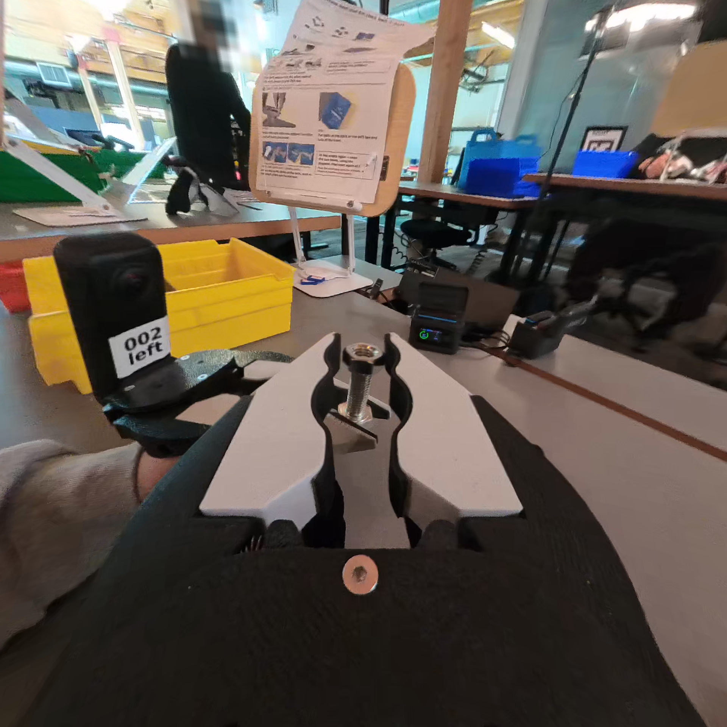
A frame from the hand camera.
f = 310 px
Of pixel (110,111) and pixel (411,266), the camera is farther from pixel (110,111).
The distance between the camera and pixel (539,170) comes out to 3.11 meters.
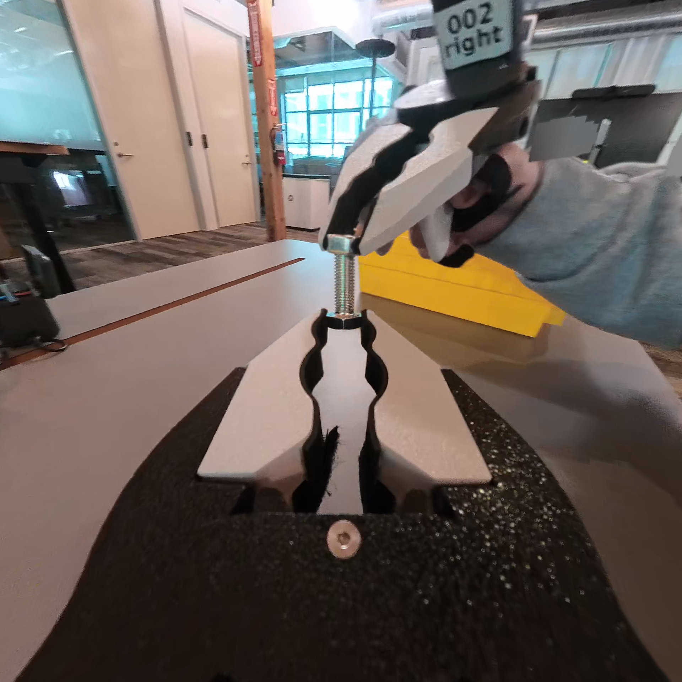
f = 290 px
Of pixel (28,422) and pixel (36,103), the camera is farther from pixel (36,103).
The distance between the camera and pixel (533,101) comes out to 0.14 meters.
